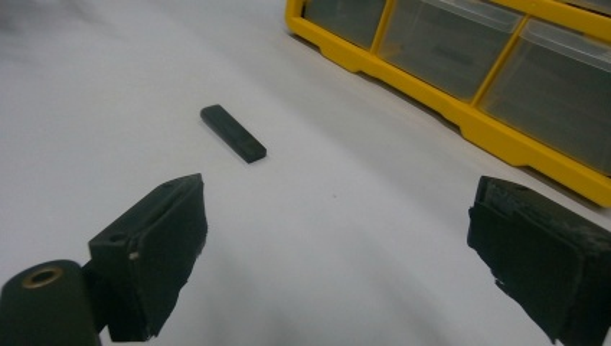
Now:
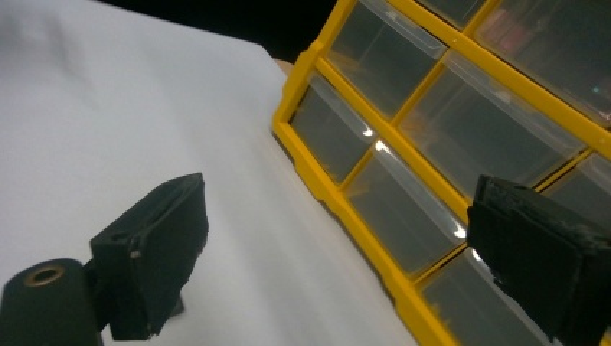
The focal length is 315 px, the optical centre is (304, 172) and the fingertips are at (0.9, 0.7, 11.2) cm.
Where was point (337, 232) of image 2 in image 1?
[383, 93]
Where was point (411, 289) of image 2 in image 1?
[473, 109]
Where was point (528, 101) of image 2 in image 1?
out of view
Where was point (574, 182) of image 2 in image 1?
out of view
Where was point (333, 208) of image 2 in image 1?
[372, 71]
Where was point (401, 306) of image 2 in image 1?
[467, 129]
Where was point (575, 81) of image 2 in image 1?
out of view
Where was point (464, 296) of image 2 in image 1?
[531, 87]
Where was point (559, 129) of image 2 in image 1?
out of view
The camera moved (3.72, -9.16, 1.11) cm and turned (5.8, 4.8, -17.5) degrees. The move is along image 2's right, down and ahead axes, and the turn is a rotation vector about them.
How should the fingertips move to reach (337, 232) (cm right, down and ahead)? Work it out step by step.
In image 1: (383, 93)
Lens distortion: small
With the camera's turn undone = (383, 93) rotated by (-5.8, -4.8, 17.5) degrees = (369, 149)
Parallax in y = 149 - 232 = -83 px
Pixels from centre = 149 - 172 = -23 px
Depth = (focal length × move down - pixels from centre × move ahead) / parallax = (315 × (-9.16) - (-23) × 1.11) / (-83) = (-2885.4 - (-25.53)) / (-83) = -2859.87 / (-83) = 34.5 cm
Right of the camera = (x - centre x) × depth / focal length = (337 - 304) × 34.5 / 315 = 3.6 cm
Down from the camera = (y - centre y) × depth / focal length = (232 - 172) × 34.5 / 315 = 6.6 cm
Offset = (right, down, depth) - fingertips = (3.6, 6.6, 34.5) - (0.9, 0.7, 11.2) = (2.7, 5.9, 23.3) cm
Between the fingers? no
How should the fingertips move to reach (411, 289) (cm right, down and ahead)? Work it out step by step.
In image 1: (473, 109)
Lens distortion: small
With the camera's turn undone = (473, 109) rotated by (-5.8, -4.8, 17.5) degrees = (445, 190)
Parallax in y = 190 - 289 = -99 px
Pixels from centre = 190 - 172 = 18 px
Depth = (focal length × move down - pixels from centre × move ahead) / parallax = (315 × (-9.16) - 18 × 1.11) / (-99) = (-2885.4 - 19.98) / (-99) = -2905.38 / (-99) = 29.3 cm
Right of the camera = (x - centre x) × depth / focal length = (411 - 304) × 29.3 / 315 = 10.0 cm
Down from the camera = (y - centre y) × depth / focal length = (289 - 172) × 29.3 / 315 = 10.9 cm
Offset = (right, down, depth) - fingertips = (10.0, 10.9, 29.3) - (0.9, 0.7, 11.2) = (9.1, 10.2, 18.1) cm
Between the fingers? no
